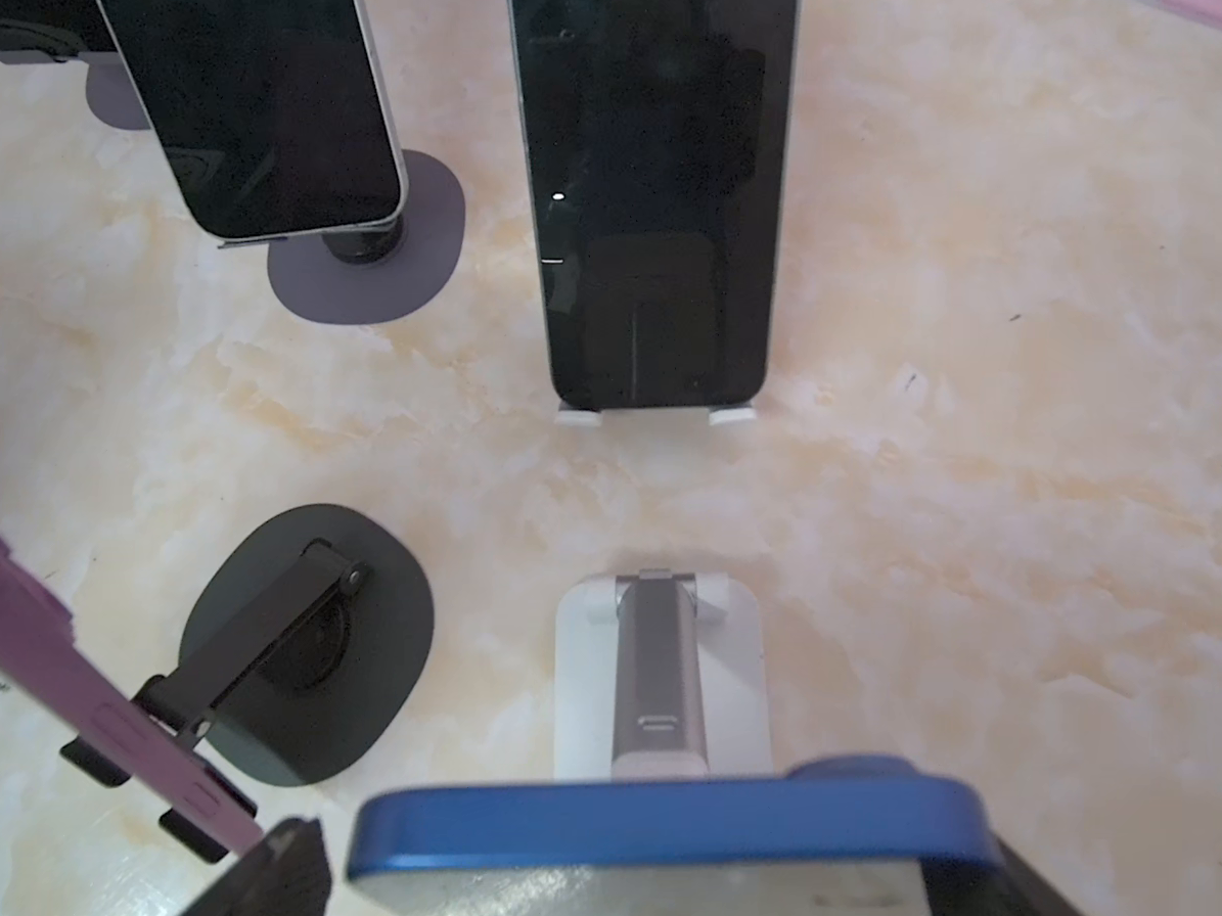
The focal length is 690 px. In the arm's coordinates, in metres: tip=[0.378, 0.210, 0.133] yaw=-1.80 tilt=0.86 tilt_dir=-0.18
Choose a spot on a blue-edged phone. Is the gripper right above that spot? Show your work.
Blue-edged phone: pixel (665, 830)
Going straight down, the gripper lands at: (622, 856)
Gap right in the image ≈ 0.006 m
Gap up in the image ≈ 0.005 m
Image right, in the arm's axes = (cos(yaw), sin(yaw)) = (cos(-1.80), sin(-1.80)) = (-0.227, -0.974)
Image up, in the arm's axes = (-sin(yaw), cos(yaw)) = (0.974, -0.227)
Move = gap right × image right + gap up × image up = 0.006 × (-0.227, -0.974) + 0.005 × (0.974, -0.227) = (0.004, -0.007) m
New position = tip + move = (0.378, 0.210) + (0.004, -0.007) = (0.382, 0.203) m
Distance to move = √(0.004² + (-0.007)²) = 0.008 m
Lined up (within 0.02 m)? 0.008 < 0.02, so yes
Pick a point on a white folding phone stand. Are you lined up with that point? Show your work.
White folding phone stand: pixel (660, 667)
Going straight down, the gripper lands at: (622, 856)
Gap right in the image ≈ 0.006 m
Gap up in the image ≈ 0.033 m
Image right, in the arm's axes = (cos(yaw), sin(yaw)) = (cos(-1.80), sin(-1.80)) = (-0.227, -0.974)
Image up, in the arm's axes = (-sin(yaw), cos(yaw)) = (0.974, -0.227)
Move = gap right × image right + gap up × image up = 0.006 × (-0.227, -0.974) + 0.033 × (0.974, -0.227) = (0.031, -0.013) m
New position = tip + move = (0.378, 0.210) + (0.031, -0.013) = (0.409, 0.197) m
Distance to move = √(0.031² + (-0.013)²) = 0.034 m
Lined up (within 0.02 m)? 0.034 ≥ 0.02, so no
